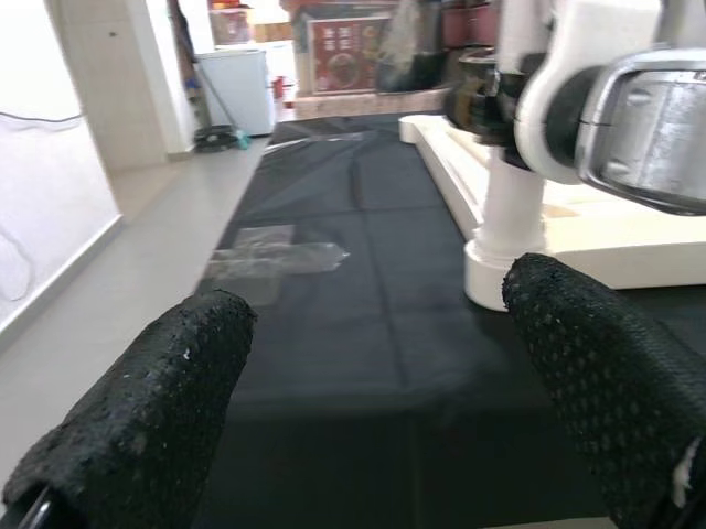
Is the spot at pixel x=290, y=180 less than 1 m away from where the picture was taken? yes
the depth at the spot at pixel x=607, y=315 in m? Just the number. 0.072
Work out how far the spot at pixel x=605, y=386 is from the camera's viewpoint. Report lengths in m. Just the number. 0.068
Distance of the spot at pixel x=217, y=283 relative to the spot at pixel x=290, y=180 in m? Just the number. 0.253
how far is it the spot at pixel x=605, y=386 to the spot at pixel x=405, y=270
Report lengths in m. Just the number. 0.276
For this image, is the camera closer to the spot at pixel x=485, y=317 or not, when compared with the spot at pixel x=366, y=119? yes
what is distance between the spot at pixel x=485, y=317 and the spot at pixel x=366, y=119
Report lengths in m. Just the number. 0.668
